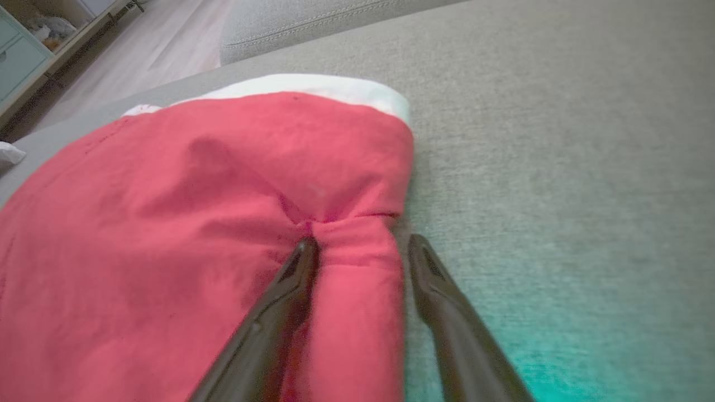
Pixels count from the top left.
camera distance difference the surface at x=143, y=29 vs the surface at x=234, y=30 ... 1.5m
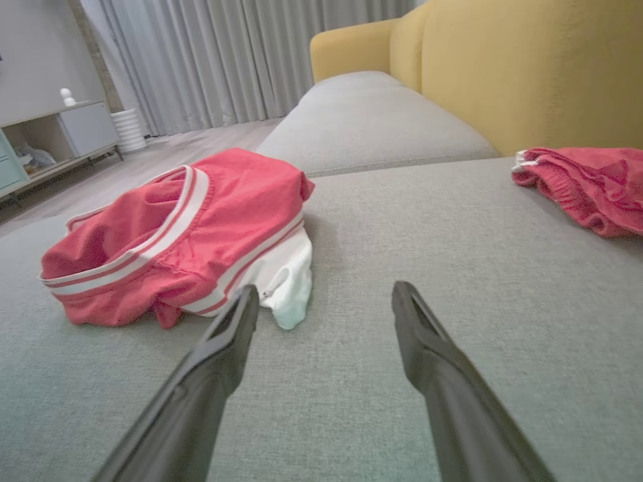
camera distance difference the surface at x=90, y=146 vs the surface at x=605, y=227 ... 2.3m
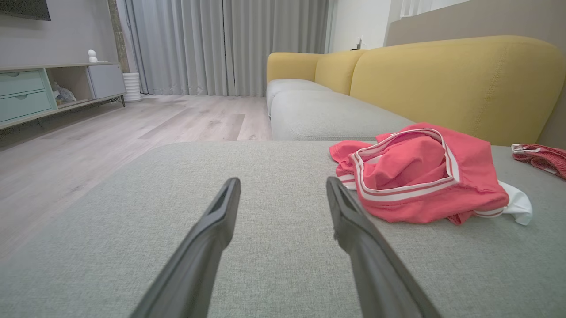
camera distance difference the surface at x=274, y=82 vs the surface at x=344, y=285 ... 2.3m
